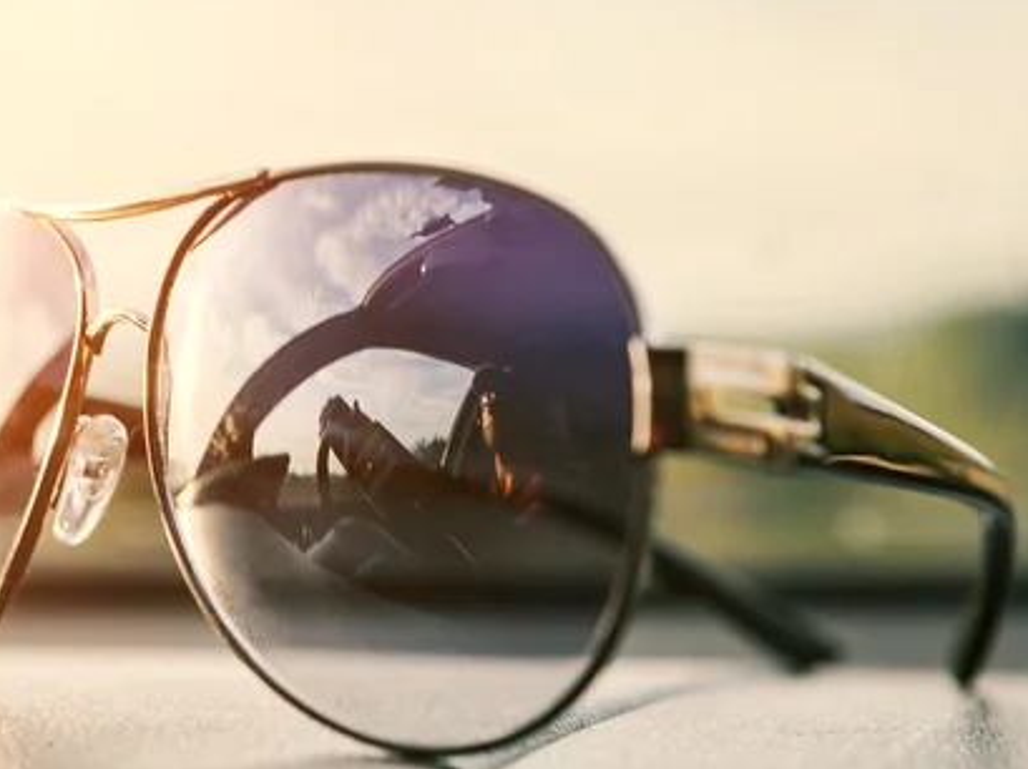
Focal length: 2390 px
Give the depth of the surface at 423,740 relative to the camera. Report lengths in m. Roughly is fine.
Close to 0.23m.

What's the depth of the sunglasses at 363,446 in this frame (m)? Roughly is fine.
I'd say 0.25m.

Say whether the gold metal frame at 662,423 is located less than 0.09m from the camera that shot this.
no

